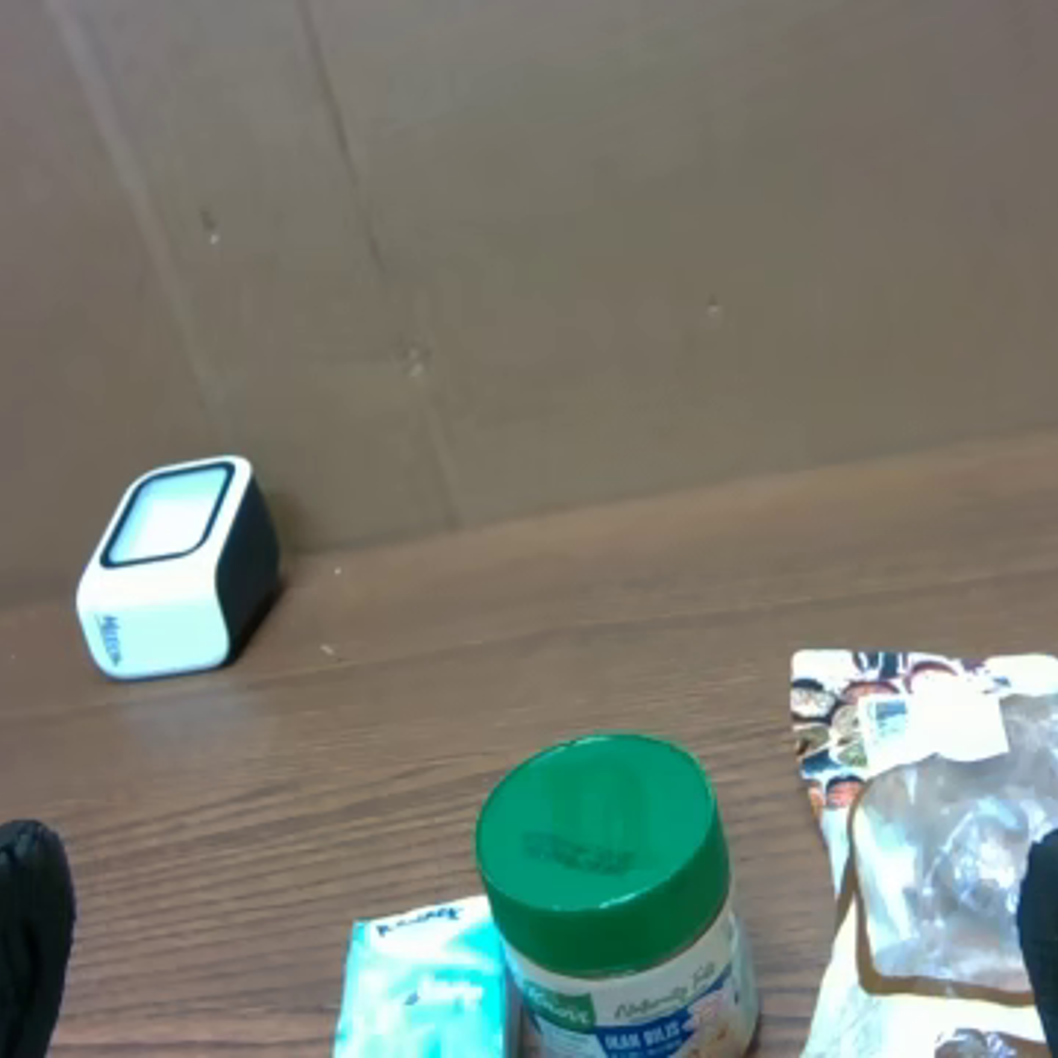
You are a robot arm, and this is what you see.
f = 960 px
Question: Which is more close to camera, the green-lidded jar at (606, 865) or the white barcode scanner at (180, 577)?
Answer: the green-lidded jar

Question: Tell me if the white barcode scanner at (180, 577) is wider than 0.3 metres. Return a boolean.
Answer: false

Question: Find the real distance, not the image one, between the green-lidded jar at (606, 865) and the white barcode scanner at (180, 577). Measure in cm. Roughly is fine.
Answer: 38 centimetres

